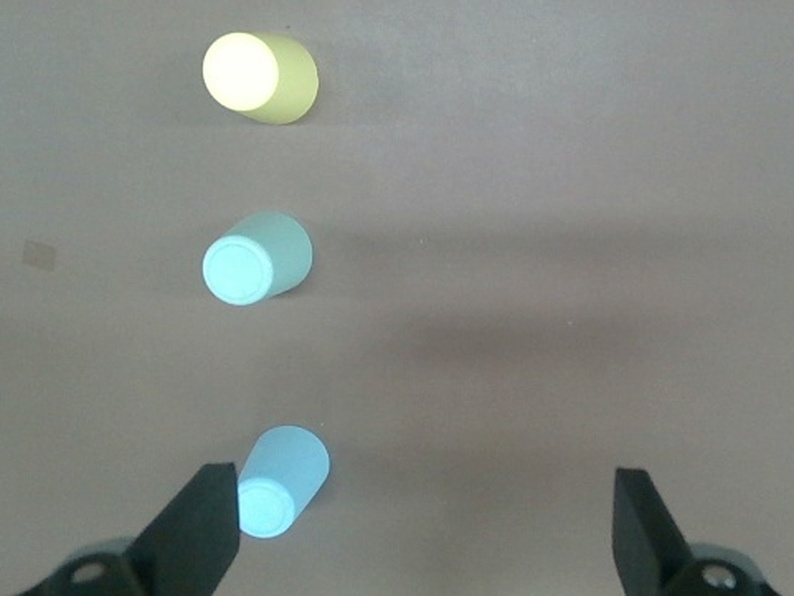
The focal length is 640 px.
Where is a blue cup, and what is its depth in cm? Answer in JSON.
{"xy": [281, 477], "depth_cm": 53.3}
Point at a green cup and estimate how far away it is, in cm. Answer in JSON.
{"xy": [258, 261], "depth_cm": 48.2}
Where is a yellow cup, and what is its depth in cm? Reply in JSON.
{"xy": [264, 76], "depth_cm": 47.2}
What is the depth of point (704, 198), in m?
0.563
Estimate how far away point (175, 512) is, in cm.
12.5
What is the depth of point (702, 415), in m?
0.600
